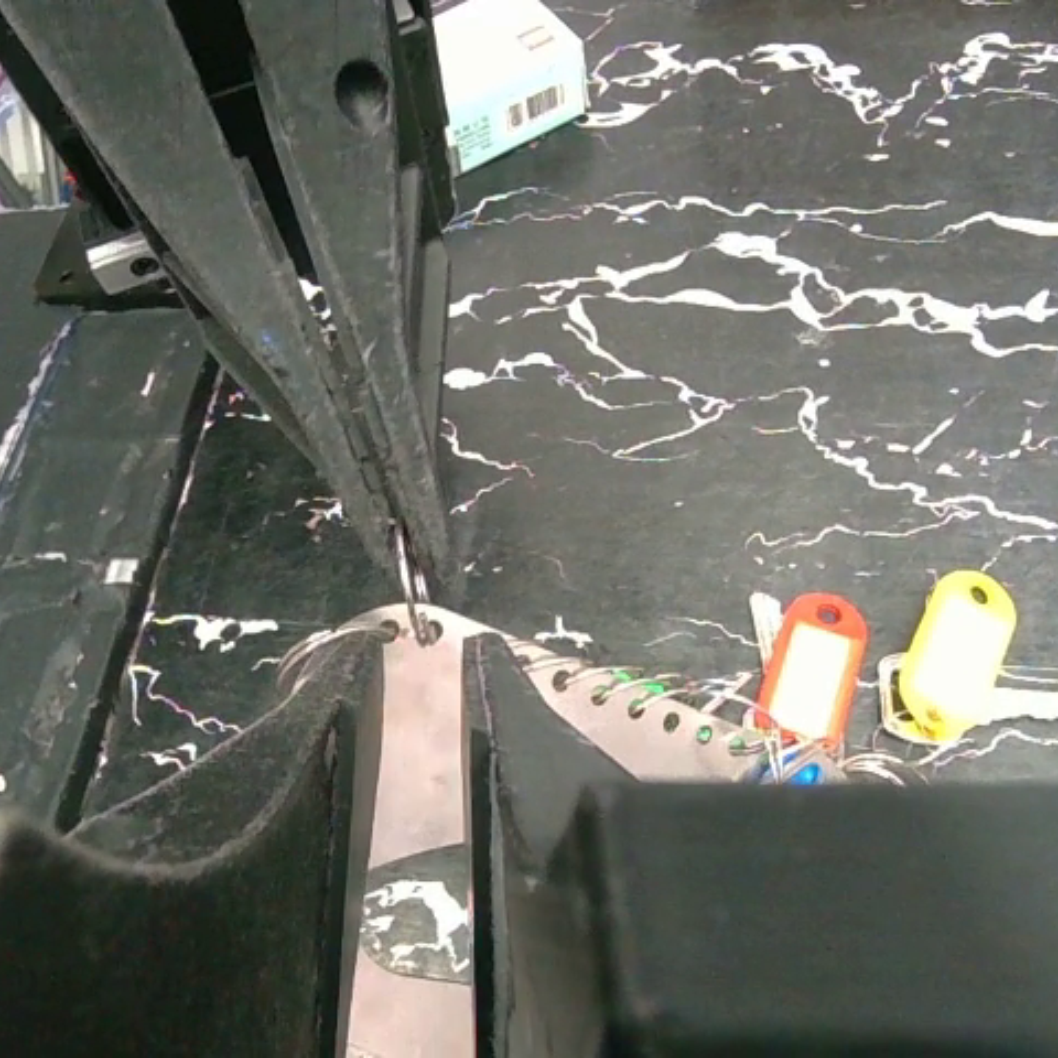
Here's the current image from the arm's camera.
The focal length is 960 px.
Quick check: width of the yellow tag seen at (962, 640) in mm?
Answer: 23 millimetres
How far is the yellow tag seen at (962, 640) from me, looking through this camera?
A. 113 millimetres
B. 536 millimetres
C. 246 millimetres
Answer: C.
